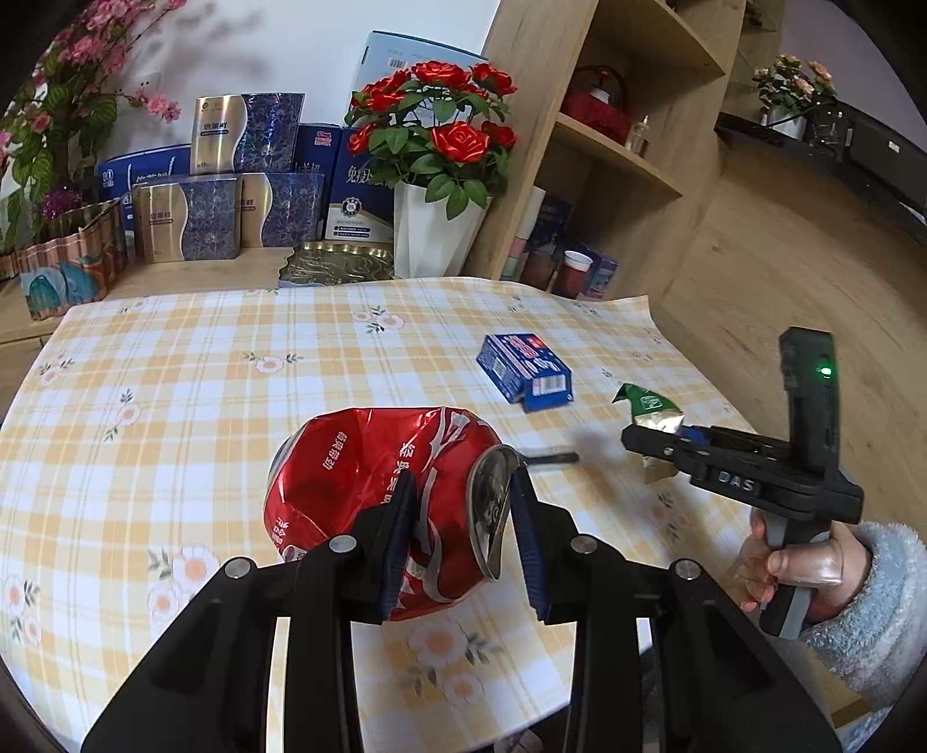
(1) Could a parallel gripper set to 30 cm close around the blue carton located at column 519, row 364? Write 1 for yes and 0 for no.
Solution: 1
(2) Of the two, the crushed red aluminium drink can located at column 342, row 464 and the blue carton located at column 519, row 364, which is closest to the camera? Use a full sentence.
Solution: The crushed red aluminium drink can located at column 342, row 464 and the blue carton located at column 519, row 364 differ in depth, and the closer of them is the crushed red aluminium drink can.
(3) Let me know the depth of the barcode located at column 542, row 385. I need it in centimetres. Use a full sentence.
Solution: From where the picture was taken, the barcode located at column 542, row 385 is about 39.1 cm away.
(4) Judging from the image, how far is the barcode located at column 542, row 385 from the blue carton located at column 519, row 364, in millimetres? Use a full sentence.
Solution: distance from the barcode located at column 542, row 385 to the blue carton located at column 519, row 364 is roughly 34 mm
